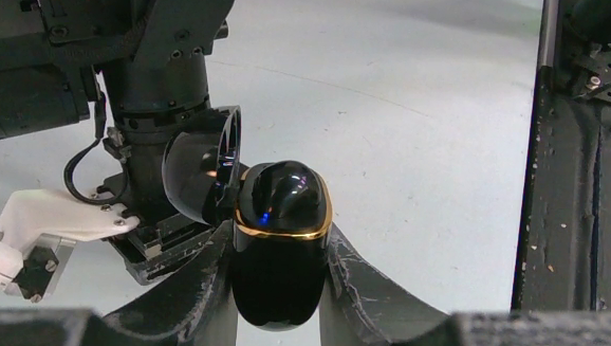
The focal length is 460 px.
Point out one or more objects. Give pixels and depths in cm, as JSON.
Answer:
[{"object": "lid", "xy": [196, 180], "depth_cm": 9.4}, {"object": "charging case", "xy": [282, 212], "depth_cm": 9.8}]

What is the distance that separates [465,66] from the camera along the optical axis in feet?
1.623

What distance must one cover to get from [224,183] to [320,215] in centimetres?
2.3

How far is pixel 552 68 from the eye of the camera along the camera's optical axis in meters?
0.497

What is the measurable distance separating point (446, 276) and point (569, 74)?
267mm

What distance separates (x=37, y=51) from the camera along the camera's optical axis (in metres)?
0.197

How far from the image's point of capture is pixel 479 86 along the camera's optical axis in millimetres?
483

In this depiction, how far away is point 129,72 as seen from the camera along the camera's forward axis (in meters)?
0.224

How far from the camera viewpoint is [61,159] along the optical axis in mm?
403

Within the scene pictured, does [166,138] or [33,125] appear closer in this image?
[33,125]

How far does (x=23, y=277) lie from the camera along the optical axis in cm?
23.7

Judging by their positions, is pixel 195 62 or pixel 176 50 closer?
pixel 176 50

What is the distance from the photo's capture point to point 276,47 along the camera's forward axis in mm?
484

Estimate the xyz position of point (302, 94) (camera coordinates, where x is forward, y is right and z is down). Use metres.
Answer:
(0.459, -0.003, -0.079)

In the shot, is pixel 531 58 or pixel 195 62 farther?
pixel 531 58

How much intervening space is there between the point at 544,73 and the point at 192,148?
49.8 cm

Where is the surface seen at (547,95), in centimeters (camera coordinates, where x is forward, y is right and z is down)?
(48.1, 25.1, -8.0)

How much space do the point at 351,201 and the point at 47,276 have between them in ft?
0.818
